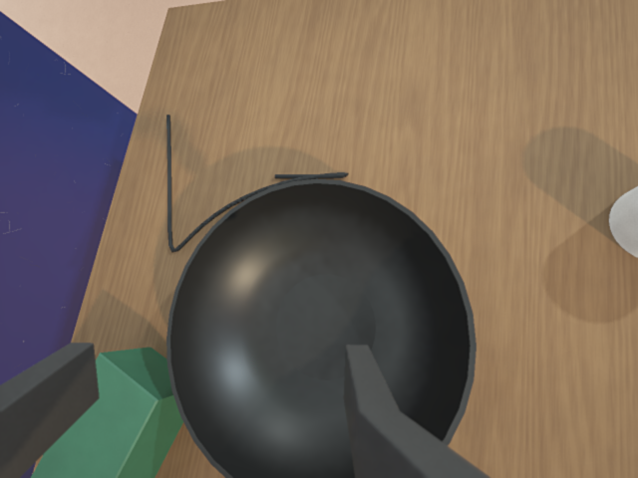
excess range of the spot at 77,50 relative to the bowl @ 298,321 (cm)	163.0
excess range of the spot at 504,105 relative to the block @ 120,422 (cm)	3.4
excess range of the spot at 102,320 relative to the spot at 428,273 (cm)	9.6
